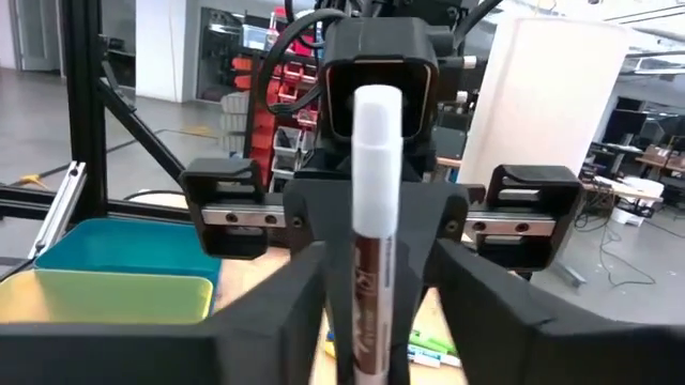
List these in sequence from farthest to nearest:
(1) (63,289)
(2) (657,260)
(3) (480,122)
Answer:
(2) (657,260), (3) (480,122), (1) (63,289)

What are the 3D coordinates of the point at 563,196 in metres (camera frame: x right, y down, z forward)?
(0.104, 0.001, 0.164)

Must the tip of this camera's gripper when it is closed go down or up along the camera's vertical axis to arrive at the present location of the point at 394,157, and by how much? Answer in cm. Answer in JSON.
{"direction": "up", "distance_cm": 2.7}

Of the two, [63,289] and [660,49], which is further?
[660,49]

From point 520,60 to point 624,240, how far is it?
4122 mm

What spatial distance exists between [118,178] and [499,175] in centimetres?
318.0

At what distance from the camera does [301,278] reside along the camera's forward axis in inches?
3.03

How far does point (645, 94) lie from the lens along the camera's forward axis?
172.30 inches

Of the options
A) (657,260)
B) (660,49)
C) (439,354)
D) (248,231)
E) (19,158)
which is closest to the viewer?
(248,231)

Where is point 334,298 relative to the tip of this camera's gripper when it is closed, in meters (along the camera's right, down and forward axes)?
(-0.014, 0.017, 0.009)

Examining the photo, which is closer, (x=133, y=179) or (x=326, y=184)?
(x=326, y=184)

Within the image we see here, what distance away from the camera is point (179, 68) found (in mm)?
4694

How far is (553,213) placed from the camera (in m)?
0.168

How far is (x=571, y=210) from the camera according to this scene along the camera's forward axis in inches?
6.35

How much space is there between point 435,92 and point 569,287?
9.271 ft

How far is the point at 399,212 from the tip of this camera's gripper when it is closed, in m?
0.037

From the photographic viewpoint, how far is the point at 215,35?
4548 mm

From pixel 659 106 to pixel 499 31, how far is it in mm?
5513

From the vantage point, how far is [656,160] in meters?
4.406

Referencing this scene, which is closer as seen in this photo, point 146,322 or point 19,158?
point 146,322

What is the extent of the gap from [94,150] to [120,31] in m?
5.281

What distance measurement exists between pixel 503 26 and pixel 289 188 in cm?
41.8

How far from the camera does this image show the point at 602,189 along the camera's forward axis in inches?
91.07

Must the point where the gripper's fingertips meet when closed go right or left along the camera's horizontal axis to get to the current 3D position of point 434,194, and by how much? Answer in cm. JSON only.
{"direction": "right", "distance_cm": 2.7}

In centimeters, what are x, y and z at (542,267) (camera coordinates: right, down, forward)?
(10.0, 3.8, 17.5)

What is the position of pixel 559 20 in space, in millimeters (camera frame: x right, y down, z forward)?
(243, -195, 388)

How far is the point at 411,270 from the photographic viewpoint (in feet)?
0.415
